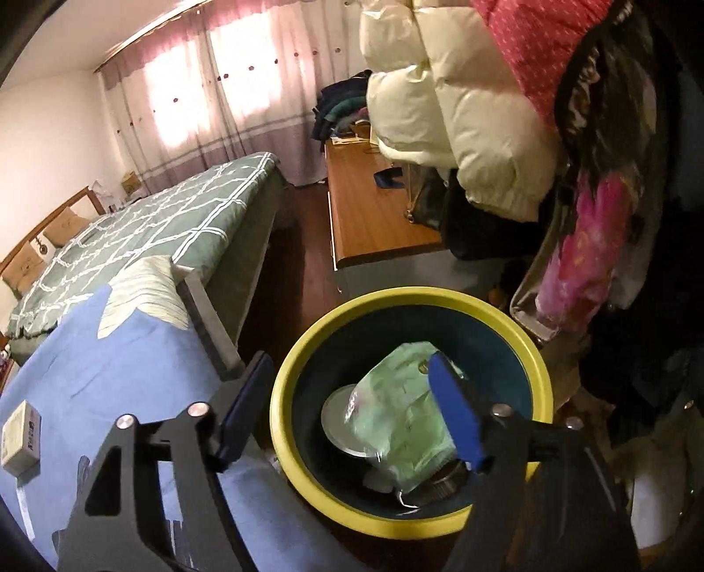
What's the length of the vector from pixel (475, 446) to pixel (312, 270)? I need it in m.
1.682 m

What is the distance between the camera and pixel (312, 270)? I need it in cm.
171.4 cm

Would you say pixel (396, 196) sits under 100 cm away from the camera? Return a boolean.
true

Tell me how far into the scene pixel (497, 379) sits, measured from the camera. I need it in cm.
23.6 cm

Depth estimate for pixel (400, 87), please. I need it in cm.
22.9 cm

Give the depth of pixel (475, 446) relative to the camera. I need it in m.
0.061 m

